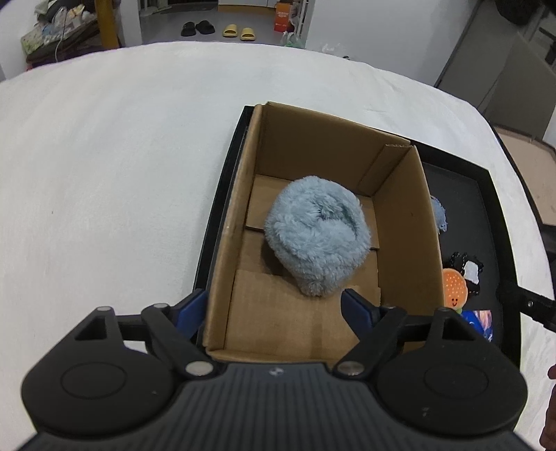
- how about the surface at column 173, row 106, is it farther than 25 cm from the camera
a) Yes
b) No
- a) Yes
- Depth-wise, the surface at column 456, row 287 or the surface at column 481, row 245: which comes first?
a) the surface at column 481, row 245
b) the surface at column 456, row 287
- b) the surface at column 456, row 287
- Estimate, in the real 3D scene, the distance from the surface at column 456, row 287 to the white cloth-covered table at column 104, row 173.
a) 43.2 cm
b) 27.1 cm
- a) 43.2 cm
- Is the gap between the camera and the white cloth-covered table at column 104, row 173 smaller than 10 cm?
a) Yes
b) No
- b) No
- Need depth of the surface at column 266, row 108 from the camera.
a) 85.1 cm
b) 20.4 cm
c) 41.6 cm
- b) 20.4 cm
